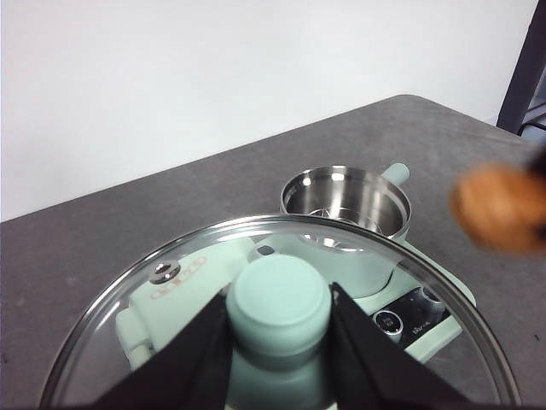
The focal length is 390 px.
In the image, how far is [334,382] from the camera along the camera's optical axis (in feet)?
0.320

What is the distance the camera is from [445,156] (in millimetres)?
835

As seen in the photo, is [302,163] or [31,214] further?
[302,163]

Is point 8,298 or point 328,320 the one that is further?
point 8,298

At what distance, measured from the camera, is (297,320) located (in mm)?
104

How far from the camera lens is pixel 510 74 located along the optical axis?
1446 mm

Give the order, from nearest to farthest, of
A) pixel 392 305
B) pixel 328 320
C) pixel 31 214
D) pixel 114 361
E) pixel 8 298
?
pixel 328 320
pixel 114 361
pixel 392 305
pixel 8 298
pixel 31 214

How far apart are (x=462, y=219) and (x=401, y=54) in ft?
2.734

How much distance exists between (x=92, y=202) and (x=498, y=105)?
58.94 inches

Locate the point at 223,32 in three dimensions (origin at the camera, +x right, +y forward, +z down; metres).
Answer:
(-0.103, 0.707, -0.315)

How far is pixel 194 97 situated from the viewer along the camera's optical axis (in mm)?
739

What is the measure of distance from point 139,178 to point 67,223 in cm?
15.8

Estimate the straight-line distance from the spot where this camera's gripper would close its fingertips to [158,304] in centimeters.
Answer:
7.2

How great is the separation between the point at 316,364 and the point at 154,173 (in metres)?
0.713

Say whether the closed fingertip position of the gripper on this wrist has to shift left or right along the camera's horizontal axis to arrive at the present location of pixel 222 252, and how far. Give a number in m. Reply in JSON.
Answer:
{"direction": "left", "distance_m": 0.030}

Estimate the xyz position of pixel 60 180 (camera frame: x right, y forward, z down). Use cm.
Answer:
(-37.7, 67.1, -4.2)

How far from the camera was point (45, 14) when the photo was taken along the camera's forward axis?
54.2 cm

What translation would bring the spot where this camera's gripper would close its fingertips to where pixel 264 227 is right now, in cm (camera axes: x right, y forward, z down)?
(-0.9, 7.8, -1.8)

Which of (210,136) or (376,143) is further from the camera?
(376,143)

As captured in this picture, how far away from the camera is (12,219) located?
651 millimetres

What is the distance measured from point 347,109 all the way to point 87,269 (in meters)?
0.725

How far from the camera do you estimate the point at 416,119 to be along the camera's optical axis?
0.980 metres

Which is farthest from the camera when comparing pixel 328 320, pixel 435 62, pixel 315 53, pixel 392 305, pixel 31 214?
pixel 435 62

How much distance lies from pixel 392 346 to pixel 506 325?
0.511m

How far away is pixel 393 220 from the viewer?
48.3 centimetres

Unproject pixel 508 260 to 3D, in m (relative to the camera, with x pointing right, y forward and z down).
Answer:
(0.348, 0.594, 0.085)

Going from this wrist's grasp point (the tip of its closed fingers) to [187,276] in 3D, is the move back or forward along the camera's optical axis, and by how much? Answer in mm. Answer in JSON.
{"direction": "forward", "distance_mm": 59}
